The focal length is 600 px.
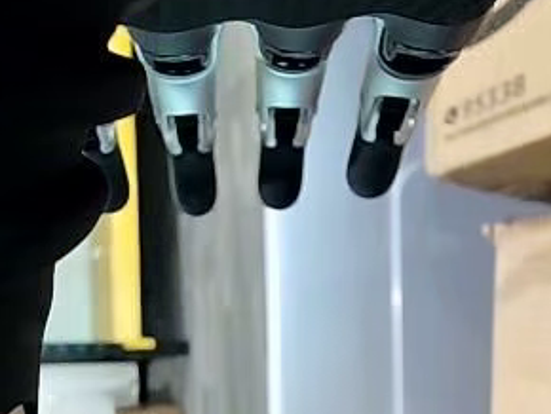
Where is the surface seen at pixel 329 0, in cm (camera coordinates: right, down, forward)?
(0.8, -2.9, 9.1)

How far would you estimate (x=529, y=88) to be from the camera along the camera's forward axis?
248mm

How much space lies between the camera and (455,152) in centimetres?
27.5

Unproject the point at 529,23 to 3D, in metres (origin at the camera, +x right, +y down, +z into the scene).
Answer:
(0.098, -0.069, 0.252)

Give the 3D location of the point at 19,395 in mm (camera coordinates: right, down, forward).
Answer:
(-29, 22, 65)

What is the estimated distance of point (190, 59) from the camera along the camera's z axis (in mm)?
140

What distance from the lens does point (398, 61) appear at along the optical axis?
0.134m

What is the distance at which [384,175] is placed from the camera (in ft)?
0.547

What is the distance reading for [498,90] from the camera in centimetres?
26.0

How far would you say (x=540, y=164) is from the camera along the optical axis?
0.887 ft

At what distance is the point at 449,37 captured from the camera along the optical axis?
11.3 cm

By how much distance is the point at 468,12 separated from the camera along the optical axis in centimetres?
10.0
